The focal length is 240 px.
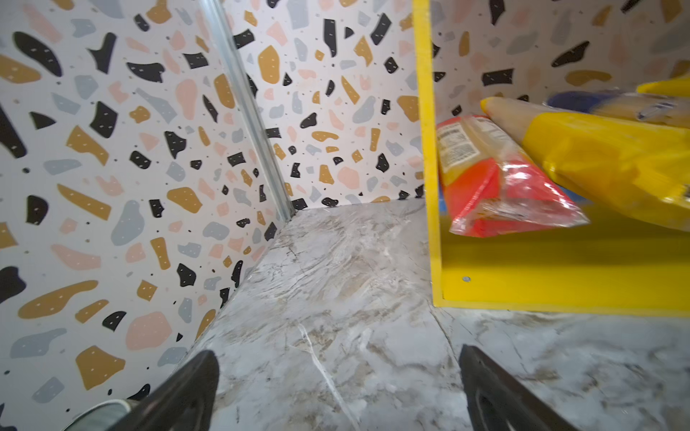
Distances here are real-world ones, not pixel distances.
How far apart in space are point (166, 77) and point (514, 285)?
610 millimetres

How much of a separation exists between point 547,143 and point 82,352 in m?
0.551

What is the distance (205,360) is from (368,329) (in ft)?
0.821

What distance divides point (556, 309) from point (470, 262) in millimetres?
101

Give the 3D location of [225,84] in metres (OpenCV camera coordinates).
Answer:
(-0.252, -0.291, 0.529)

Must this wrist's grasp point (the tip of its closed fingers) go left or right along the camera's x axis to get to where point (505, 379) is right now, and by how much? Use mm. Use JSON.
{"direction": "right", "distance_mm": 52}

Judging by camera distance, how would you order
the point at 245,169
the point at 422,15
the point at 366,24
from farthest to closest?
the point at 245,169, the point at 366,24, the point at 422,15

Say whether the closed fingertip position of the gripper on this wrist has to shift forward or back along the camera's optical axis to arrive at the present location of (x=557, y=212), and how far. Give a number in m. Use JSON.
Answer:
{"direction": "forward", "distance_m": 0.062}

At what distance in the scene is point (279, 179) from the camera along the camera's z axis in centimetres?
65.0

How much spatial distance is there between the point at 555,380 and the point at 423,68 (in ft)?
0.913

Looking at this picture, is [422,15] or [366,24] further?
[366,24]

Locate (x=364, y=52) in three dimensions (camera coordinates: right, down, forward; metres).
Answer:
(0.048, -0.327, 0.485)

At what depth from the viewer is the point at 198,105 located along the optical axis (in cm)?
46.9

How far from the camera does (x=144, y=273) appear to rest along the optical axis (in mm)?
364

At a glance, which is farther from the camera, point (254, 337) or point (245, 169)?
point (245, 169)

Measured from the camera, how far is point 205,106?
0.481 meters

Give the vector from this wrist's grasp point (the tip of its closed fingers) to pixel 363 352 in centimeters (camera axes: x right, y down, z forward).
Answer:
(2.8, 8.7, 19.1)

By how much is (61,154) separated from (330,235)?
39.9 centimetres

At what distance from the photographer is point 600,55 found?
16.09 inches

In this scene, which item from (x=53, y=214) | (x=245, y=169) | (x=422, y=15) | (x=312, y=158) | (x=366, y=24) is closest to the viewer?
(x=422, y=15)

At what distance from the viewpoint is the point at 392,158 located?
0.572 metres

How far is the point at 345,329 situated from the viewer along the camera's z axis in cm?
31.8

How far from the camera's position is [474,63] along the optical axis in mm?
453

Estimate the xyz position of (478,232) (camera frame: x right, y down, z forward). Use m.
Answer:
(0.109, 0.004, 0.191)

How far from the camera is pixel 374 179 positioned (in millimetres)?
606

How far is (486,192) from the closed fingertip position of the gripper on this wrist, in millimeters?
155

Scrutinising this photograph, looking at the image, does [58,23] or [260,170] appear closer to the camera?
[58,23]
